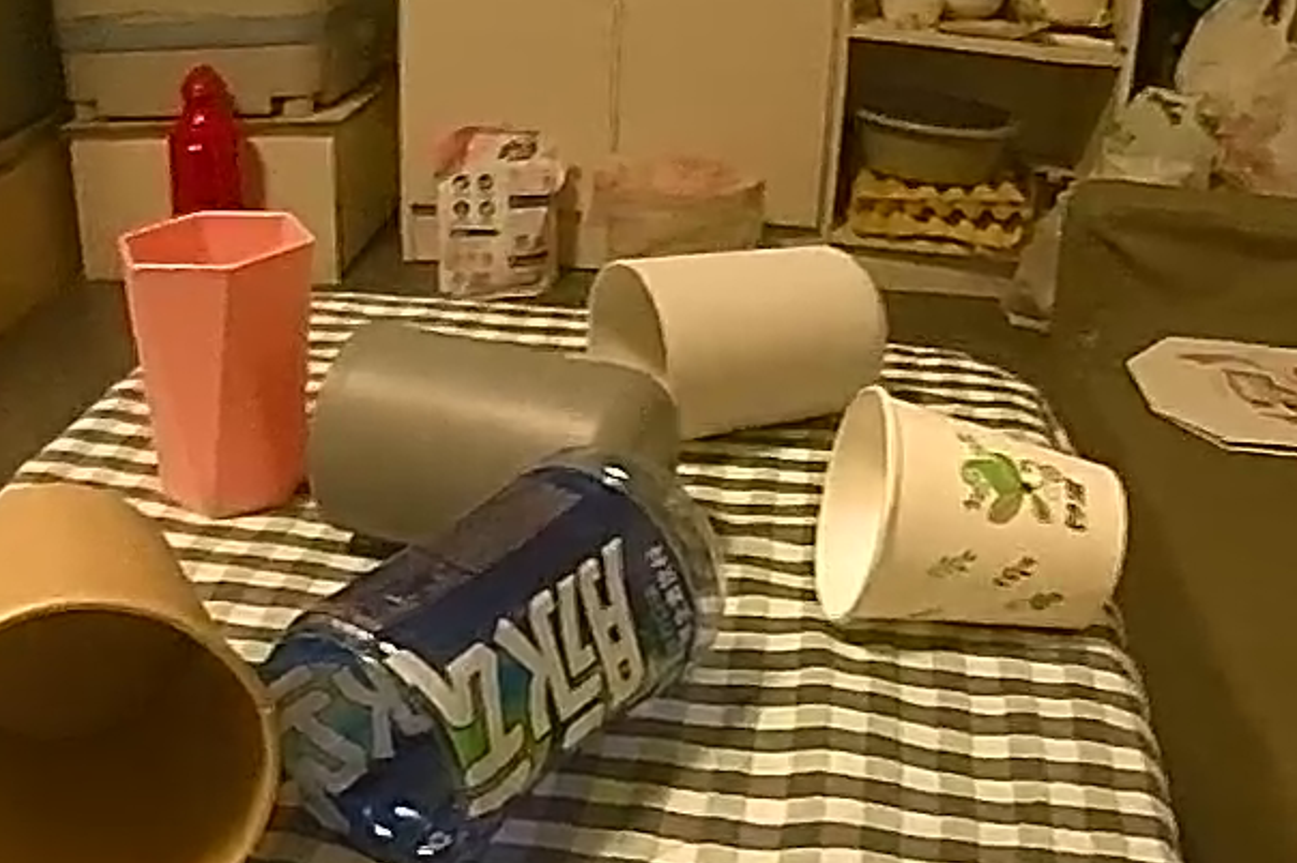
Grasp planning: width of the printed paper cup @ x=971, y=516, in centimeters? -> I'd say 5.9 centimeters.
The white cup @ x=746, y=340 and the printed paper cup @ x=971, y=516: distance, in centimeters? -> They're about 14.4 centimeters apart.
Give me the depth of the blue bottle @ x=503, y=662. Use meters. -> It's 0.290 meters away.
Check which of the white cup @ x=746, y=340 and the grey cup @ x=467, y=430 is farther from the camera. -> The more distant is the white cup.
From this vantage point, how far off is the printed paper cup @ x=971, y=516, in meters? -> It's 0.366 meters away.
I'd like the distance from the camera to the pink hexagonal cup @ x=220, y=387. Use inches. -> About 16.7 inches.
